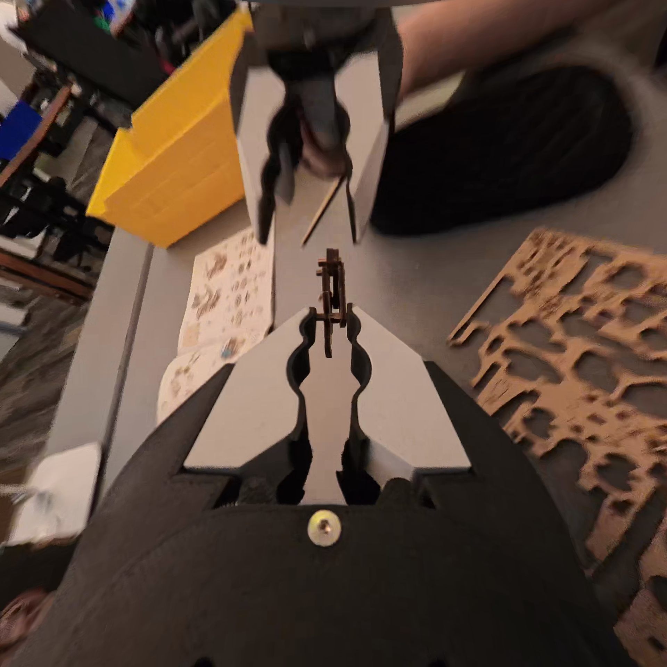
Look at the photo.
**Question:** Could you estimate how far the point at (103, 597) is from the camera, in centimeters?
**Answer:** 4.3 cm

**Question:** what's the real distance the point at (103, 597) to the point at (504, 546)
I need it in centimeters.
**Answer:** 6.7 cm

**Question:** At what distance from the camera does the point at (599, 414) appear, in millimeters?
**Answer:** 140 mm

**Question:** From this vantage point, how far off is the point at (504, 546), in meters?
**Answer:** 0.051 m

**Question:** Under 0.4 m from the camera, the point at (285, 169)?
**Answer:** yes

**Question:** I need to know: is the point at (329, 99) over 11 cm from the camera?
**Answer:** yes

